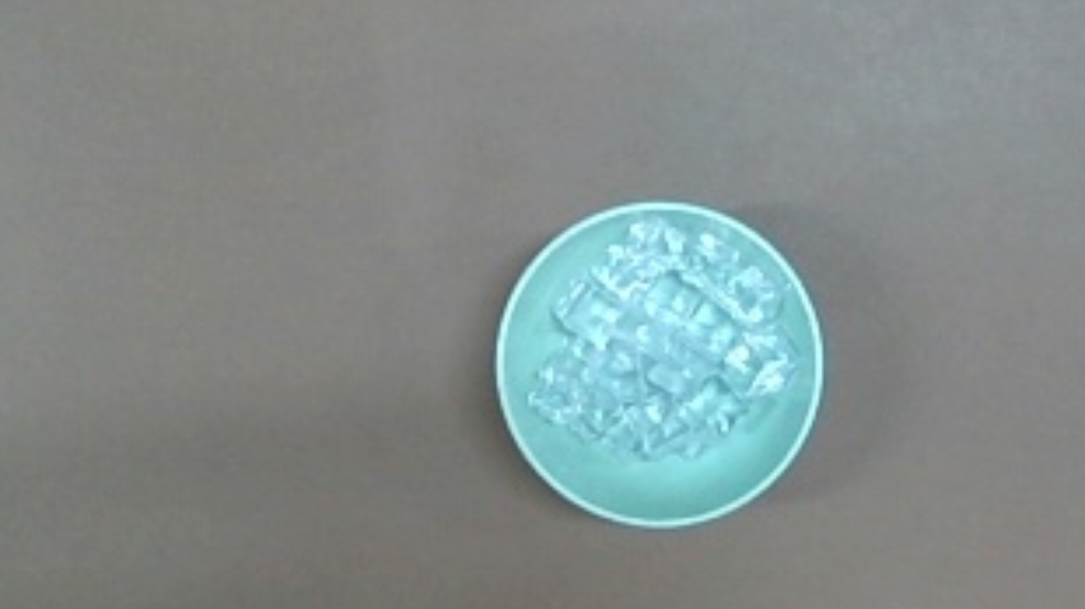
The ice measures 10.1 centimeters across.
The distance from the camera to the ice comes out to 57.6 centimeters.
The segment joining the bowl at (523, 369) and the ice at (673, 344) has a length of 6.4 centimeters.
